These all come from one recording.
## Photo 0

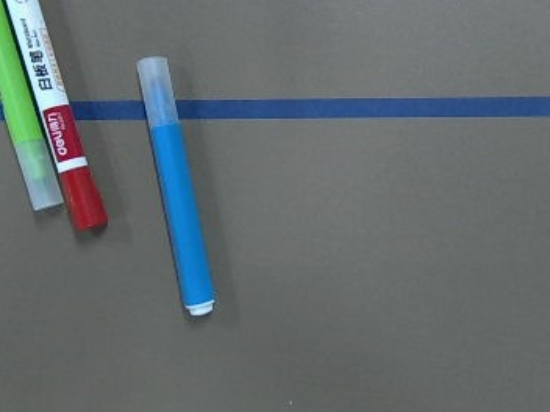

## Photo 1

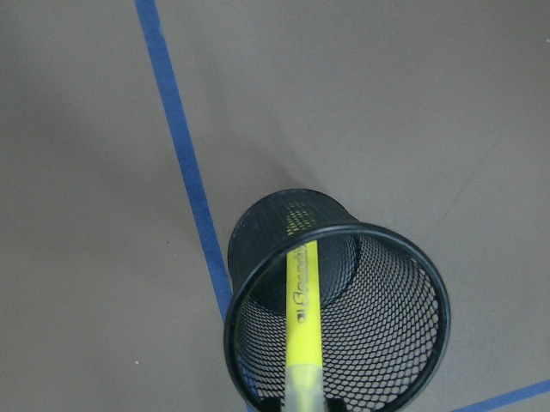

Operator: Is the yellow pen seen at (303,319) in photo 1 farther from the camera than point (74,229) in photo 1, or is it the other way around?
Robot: point (74,229) in photo 1
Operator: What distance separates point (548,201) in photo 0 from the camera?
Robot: 367 mm
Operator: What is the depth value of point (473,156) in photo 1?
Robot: 249 mm
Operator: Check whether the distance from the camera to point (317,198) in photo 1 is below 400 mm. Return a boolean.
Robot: true
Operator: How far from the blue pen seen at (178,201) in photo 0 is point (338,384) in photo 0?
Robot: 125 mm
